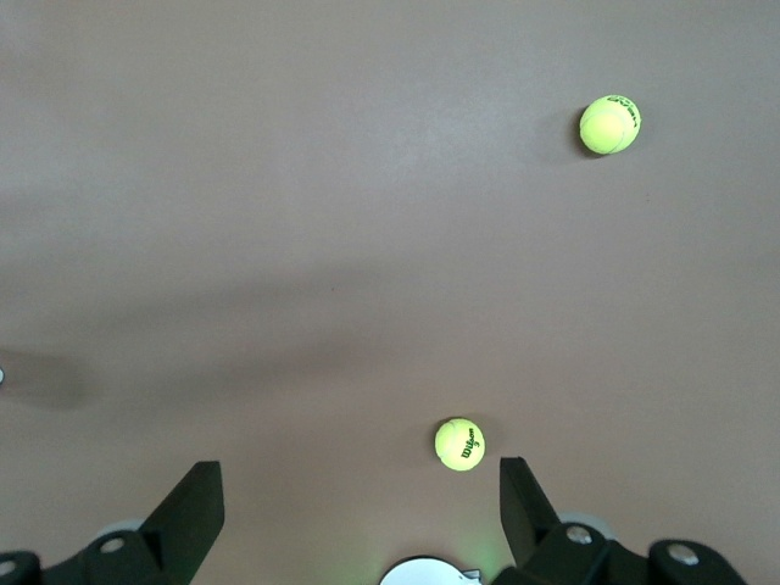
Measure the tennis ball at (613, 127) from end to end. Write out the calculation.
True size ≈ 6.5 cm
Opposite edges: (590, 105), (629, 143)
Size in the image = √((629 − 590)² + (143 − 105)²) = 54 px
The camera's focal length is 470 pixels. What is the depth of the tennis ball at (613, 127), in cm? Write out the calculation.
Depth = focal length × true size ÷ size in the image = 470 × 6.5 ÷ 54 = 56.6 cm
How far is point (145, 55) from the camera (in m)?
0.578
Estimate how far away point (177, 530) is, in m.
0.118
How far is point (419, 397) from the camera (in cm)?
67.6
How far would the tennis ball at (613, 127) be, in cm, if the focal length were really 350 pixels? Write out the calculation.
Depth = focal length × true size ÷ size in the image = 350 × 6.5 ÷ 54 = 42.1 cm
